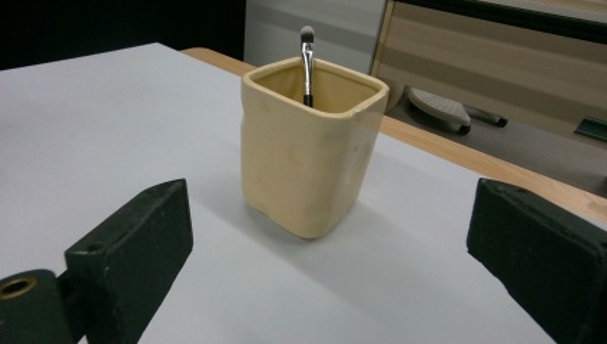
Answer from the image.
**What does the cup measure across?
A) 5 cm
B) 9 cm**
B

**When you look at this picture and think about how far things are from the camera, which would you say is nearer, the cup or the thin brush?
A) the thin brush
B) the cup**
B

